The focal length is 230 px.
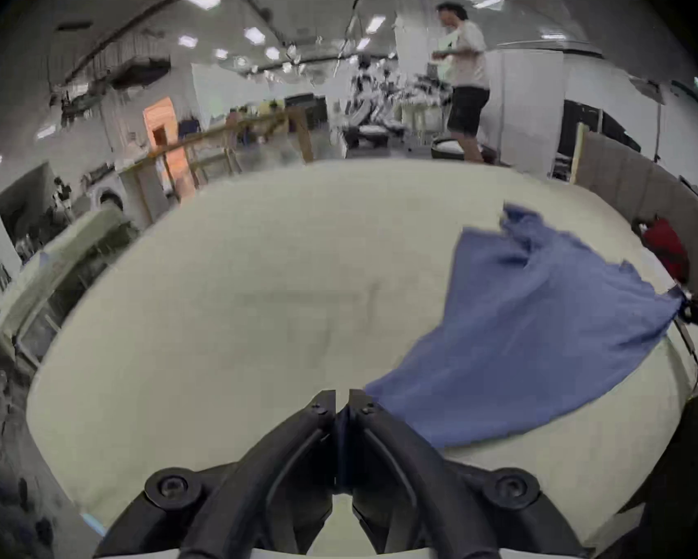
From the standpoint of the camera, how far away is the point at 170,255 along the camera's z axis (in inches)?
17.70

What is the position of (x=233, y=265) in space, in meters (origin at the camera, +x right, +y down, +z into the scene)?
(-0.204, -0.027, 0.382)

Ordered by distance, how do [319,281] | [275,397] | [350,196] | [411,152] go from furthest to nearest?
[411,152] > [350,196] > [319,281] > [275,397]

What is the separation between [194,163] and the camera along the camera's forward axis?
87.06 inches

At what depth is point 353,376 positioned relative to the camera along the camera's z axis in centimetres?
21.6

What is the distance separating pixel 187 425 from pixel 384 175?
792 millimetres

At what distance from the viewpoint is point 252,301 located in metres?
0.31

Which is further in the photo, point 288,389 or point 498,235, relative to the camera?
point 498,235

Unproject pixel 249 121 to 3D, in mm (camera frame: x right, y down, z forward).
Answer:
(-676, -1112, 1297)

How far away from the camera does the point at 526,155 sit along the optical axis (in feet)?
7.04

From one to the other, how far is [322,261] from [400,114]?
496.1cm

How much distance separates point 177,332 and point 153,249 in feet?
1.35

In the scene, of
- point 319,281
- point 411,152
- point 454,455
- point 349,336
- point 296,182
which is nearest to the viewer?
point 454,455

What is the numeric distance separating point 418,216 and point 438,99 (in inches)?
144.89

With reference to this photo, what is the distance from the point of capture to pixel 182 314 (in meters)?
0.29

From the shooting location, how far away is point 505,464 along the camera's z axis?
0.13 metres

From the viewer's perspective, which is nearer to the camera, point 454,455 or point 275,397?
point 454,455

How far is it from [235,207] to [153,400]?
0.57 m

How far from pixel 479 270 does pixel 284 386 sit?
0.29 meters

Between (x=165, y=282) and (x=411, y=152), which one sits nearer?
(x=165, y=282)

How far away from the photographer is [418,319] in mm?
265

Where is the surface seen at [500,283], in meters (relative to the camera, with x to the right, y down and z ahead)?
(0.199, 0.003, 0.267)

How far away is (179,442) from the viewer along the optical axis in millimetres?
155
